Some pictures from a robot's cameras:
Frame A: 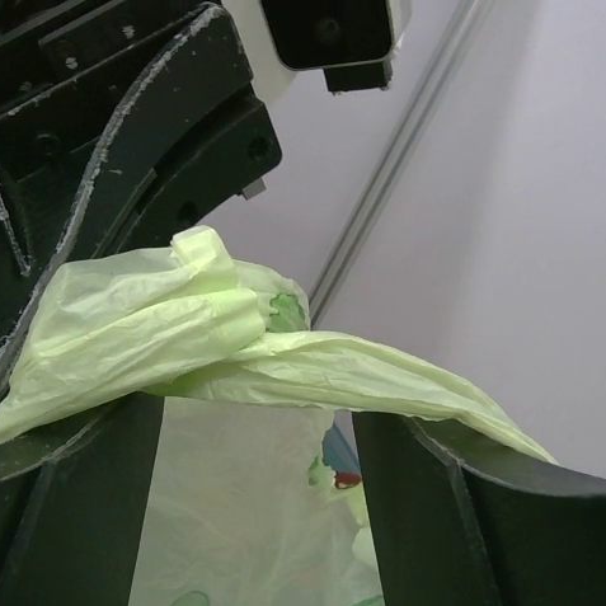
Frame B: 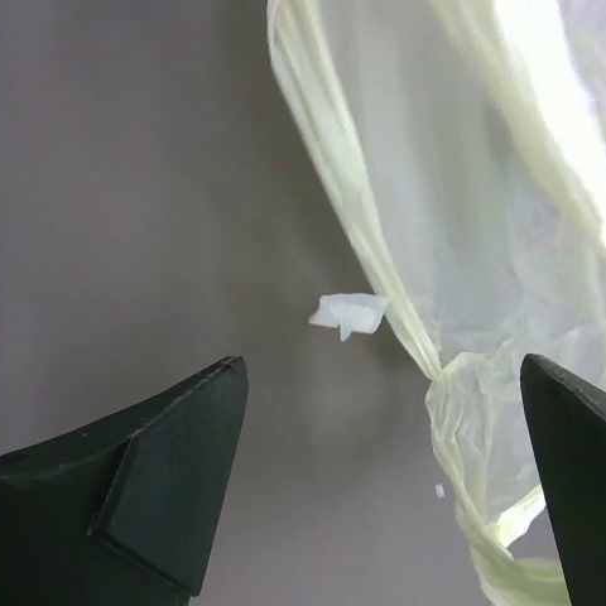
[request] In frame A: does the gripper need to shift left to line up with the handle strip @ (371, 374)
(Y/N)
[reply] N.
